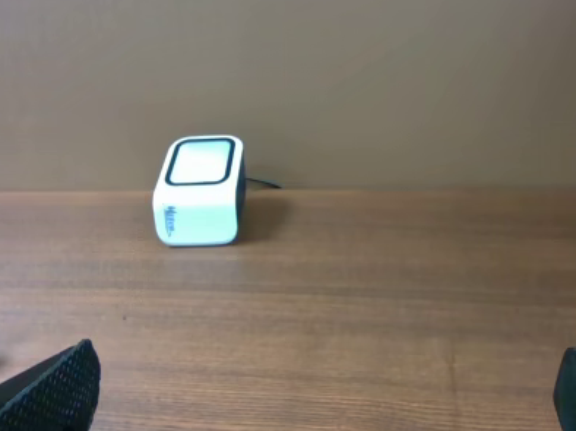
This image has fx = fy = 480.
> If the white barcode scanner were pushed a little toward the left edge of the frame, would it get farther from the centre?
Yes.
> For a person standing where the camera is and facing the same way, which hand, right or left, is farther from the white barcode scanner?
Right.
